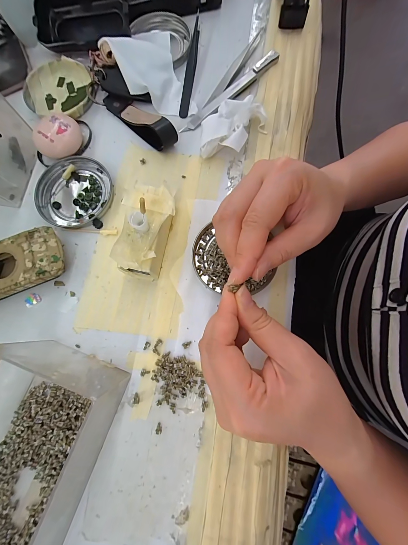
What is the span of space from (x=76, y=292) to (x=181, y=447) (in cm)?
17.1

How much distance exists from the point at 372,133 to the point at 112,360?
6.430ft

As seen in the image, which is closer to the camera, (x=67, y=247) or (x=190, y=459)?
(x=190, y=459)

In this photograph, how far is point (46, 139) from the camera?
0.779 ft

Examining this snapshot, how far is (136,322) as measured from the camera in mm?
221

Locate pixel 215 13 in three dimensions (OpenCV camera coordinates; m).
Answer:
(0.015, -0.330, 0.297)

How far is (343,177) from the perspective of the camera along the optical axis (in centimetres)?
20.1

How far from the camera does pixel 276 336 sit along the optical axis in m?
0.15

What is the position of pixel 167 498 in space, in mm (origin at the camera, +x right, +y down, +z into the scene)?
(-30, 187, 192)

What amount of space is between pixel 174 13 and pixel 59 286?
1.134ft

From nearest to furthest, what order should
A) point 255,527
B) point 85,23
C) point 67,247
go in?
point 255,527, point 67,247, point 85,23

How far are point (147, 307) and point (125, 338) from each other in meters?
0.04

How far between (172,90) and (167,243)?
183 millimetres

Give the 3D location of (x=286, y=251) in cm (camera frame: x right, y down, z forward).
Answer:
(5.7, -1.4, 16.1)

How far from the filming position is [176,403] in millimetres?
204

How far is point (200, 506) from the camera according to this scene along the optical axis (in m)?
0.19

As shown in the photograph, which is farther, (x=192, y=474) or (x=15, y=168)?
(x=15, y=168)

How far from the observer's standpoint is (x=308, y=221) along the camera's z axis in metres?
0.17

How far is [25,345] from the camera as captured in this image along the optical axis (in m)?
0.18

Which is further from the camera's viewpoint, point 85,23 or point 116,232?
point 85,23

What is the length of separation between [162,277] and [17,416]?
17.3 cm

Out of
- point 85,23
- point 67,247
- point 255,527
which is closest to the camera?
point 255,527

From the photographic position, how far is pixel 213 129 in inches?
9.29
